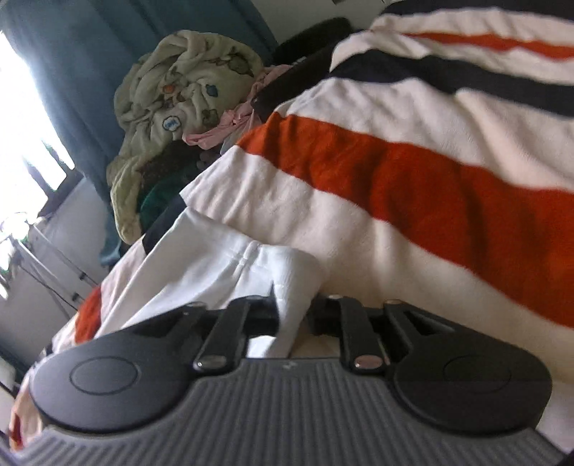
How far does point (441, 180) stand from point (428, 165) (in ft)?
0.076

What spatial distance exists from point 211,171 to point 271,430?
0.381 metres

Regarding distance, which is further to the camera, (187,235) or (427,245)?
(187,235)

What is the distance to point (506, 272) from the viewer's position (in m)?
0.110

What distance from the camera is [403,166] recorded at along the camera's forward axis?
8.20 inches

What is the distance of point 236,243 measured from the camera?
0.205m

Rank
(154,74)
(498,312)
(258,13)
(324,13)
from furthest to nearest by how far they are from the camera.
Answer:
(258,13), (324,13), (154,74), (498,312)

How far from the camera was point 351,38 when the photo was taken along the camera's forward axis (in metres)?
0.431

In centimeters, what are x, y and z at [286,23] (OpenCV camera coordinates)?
(-3.2, -126.0, 132.6)

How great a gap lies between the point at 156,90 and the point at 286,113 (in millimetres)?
919

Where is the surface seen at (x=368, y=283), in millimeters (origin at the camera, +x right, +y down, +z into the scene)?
(47, 36, 155)

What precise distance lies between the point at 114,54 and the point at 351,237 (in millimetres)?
1621

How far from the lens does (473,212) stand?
0.480 ft

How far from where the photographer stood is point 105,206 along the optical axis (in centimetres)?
115.7

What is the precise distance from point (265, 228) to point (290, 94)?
76.5cm

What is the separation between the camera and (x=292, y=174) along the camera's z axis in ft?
0.936

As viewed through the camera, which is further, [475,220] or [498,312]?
[475,220]

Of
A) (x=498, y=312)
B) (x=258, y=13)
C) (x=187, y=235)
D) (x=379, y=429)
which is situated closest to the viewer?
(x=379, y=429)

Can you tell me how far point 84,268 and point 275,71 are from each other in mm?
1458

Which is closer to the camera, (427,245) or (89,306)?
(427,245)

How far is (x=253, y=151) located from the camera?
35.7cm

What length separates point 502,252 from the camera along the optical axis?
4.69 inches

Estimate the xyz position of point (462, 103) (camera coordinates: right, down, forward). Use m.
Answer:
(0.179, -0.128, 0.218)
